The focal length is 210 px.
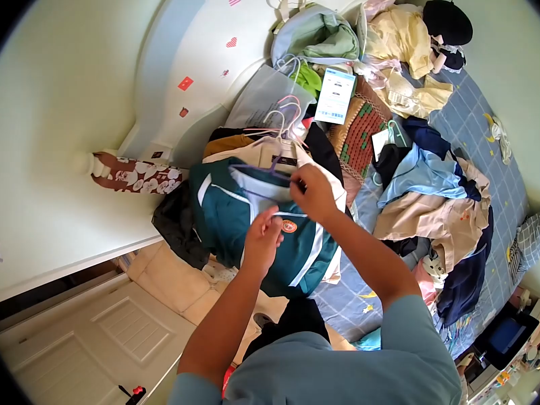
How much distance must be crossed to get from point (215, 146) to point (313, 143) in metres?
0.284

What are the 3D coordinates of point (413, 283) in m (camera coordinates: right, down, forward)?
(0.266, 0.153, 0.299)

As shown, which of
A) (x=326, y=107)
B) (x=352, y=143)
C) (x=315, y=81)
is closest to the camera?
(x=315, y=81)

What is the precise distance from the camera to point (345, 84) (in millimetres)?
546

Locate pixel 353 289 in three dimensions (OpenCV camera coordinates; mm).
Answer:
(355, 376, 788)

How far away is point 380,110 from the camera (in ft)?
2.091

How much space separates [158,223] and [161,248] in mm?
813

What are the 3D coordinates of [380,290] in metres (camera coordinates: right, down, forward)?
(0.215, 0.173, 0.338)

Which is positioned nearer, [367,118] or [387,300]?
[387,300]

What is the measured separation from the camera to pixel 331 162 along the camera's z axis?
60.9 centimetres

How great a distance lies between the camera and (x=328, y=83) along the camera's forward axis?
53.6cm

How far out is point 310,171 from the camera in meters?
0.442

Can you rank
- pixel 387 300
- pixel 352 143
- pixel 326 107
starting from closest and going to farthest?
pixel 387 300 < pixel 326 107 < pixel 352 143

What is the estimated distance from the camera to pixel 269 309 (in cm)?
134.3

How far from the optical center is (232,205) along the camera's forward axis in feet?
1.991

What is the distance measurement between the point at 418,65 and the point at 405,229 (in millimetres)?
740

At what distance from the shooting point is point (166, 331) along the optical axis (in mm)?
1245

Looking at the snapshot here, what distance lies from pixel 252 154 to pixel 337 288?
649mm

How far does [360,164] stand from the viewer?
666mm

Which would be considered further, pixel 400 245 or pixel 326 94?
pixel 400 245

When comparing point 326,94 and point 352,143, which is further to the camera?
point 352,143

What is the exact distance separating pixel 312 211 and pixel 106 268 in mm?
2173

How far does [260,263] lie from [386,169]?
64.5cm
